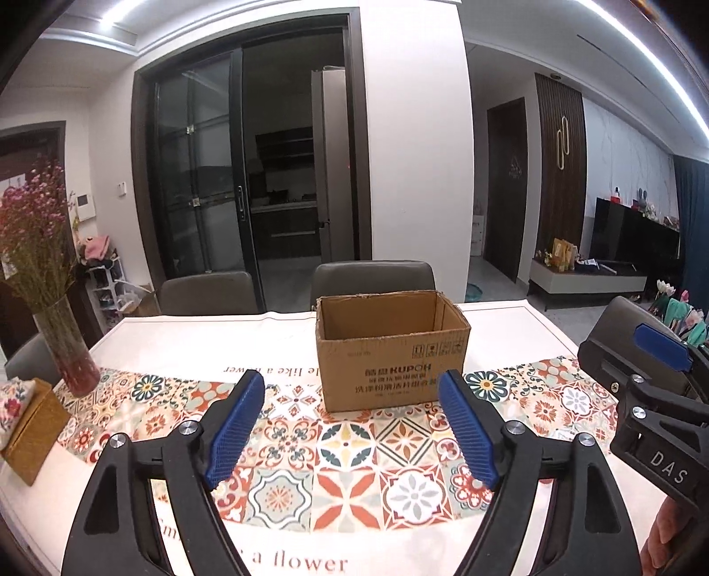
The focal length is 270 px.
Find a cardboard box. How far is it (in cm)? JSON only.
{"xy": [385, 348], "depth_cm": 38.5}
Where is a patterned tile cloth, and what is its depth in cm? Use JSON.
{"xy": [311, 468], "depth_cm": 34.1}
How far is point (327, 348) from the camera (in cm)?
38.0
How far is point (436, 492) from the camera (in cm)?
29.1
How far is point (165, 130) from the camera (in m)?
1.24
